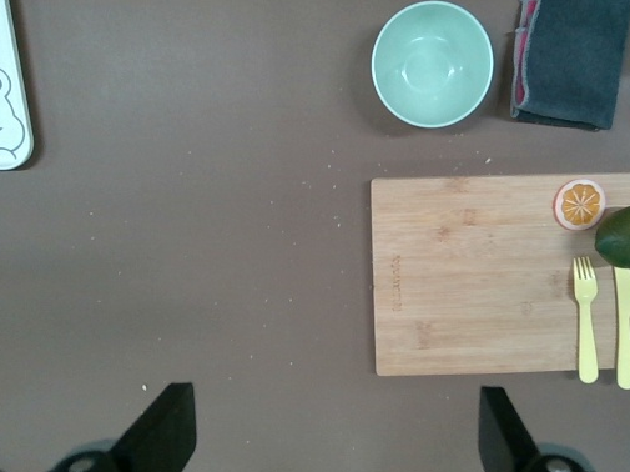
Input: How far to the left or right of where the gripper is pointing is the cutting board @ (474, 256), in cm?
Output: 13.0 cm right.
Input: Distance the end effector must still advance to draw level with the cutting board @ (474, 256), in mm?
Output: ~387 mm.
